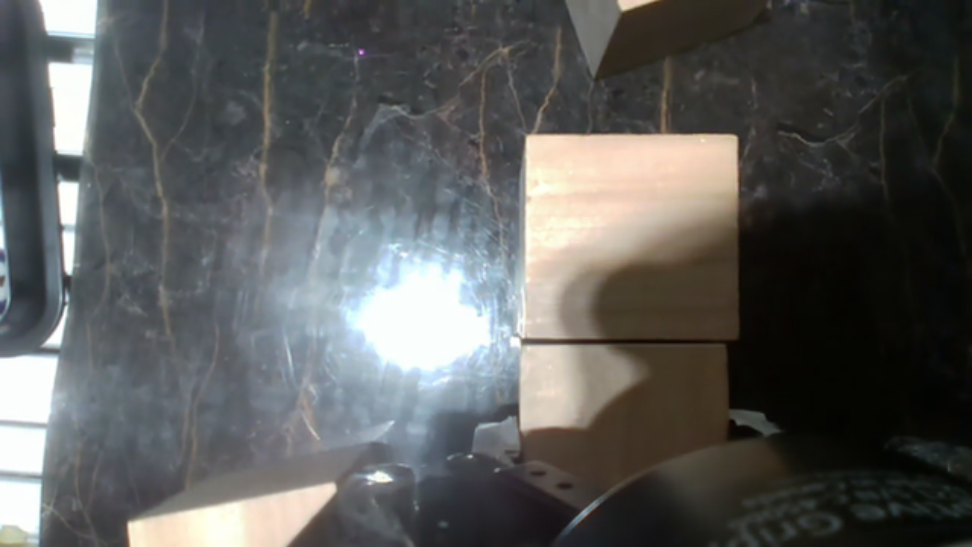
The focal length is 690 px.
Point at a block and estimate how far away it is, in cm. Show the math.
Location: (629, 195)
Endpoints: (524, 238), (737, 238)
Span in the image = 737 - 524 = 213 px
Real span ≈ 6.0 cm
Distance from the camera = focal length * real span / span in the image = 690 * 6.0 / 213 = 19.4 cm
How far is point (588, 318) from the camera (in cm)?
19.4
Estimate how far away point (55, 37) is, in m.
0.260
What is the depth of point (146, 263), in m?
0.252
